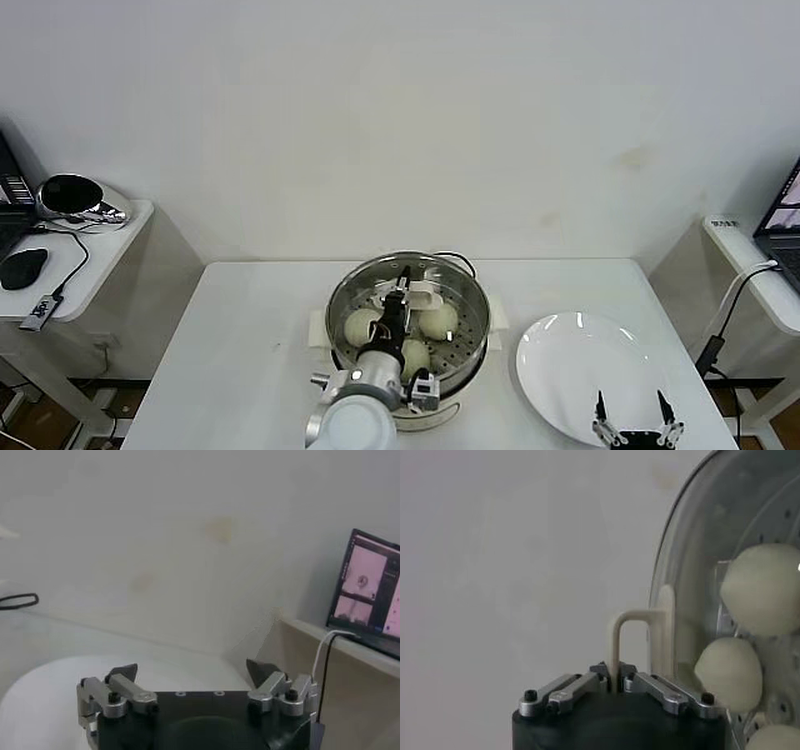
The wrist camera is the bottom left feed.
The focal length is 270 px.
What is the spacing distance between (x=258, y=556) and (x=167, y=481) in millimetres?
299

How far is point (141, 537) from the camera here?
64.9 cm

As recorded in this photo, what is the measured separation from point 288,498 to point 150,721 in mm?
722

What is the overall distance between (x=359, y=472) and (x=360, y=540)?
202 millimetres

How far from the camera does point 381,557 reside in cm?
73.8

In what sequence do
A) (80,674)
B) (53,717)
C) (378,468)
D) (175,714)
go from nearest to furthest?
(175,714), (53,717), (80,674), (378,468)

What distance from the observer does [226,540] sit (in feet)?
2.307

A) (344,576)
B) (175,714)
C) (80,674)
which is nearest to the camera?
(175,714)

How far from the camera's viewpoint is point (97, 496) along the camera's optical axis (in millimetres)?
610

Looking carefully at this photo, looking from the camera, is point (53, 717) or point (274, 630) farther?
point (274, 630)

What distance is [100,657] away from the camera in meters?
0.429

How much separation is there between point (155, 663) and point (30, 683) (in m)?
0.263

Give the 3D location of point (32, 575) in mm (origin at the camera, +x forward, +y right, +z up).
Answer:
(598, -392, 58)

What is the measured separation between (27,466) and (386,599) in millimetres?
948

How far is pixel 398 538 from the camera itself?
2.729 ft

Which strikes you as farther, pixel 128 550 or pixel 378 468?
pixel 378 468

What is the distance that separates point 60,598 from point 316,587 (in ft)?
2.263

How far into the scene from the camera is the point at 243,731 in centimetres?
13.2

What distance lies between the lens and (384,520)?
811 mm

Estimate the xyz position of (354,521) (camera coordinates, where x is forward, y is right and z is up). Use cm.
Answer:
(78.7, 43.4, 22.1)

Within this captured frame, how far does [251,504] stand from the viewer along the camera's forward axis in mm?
704

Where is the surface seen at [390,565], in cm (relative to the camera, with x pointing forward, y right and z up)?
(74.9, 50.7, 9.2)
